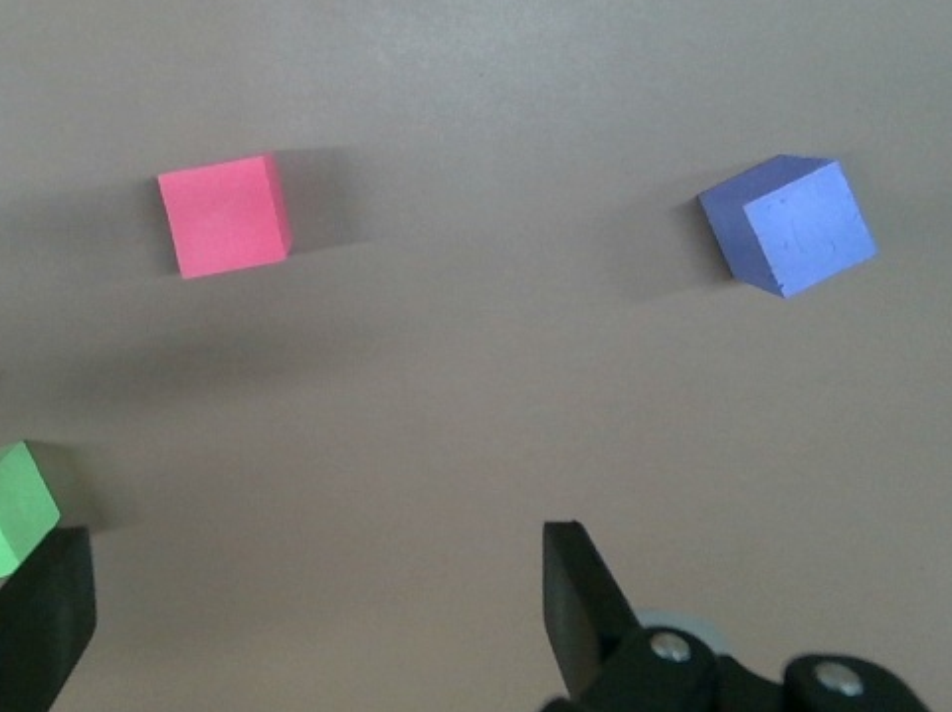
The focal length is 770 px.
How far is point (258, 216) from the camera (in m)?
0.418
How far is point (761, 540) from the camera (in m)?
0.531
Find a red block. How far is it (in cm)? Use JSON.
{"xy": [228, 212], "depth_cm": 41.8}
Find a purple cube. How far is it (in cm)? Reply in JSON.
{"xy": [786, 218], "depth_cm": 42.9}
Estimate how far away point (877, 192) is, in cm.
48.7
